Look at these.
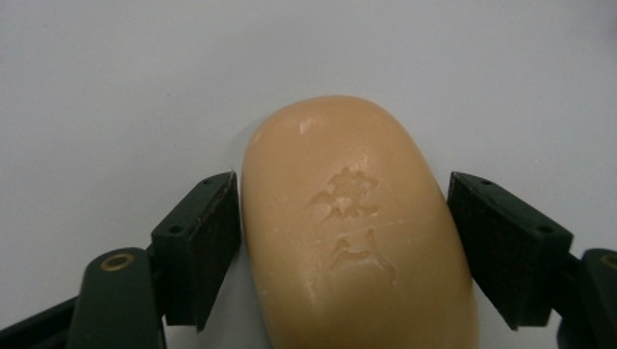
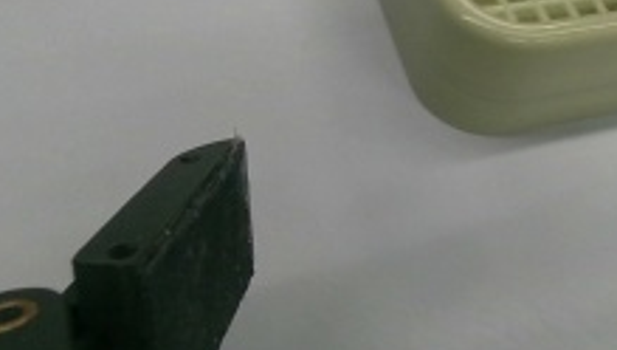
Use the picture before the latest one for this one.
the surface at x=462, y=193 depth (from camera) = 84 mm
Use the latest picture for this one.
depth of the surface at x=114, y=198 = 146 mm
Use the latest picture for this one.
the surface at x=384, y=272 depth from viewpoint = 135 mm
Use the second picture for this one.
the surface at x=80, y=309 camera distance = 71 mm
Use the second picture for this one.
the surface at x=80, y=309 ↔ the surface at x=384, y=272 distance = 76 mm
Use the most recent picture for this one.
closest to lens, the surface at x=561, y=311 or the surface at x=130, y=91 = the surface at x=561, y=311
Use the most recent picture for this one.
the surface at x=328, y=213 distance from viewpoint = 142 mm
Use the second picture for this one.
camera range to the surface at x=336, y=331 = 128 mm
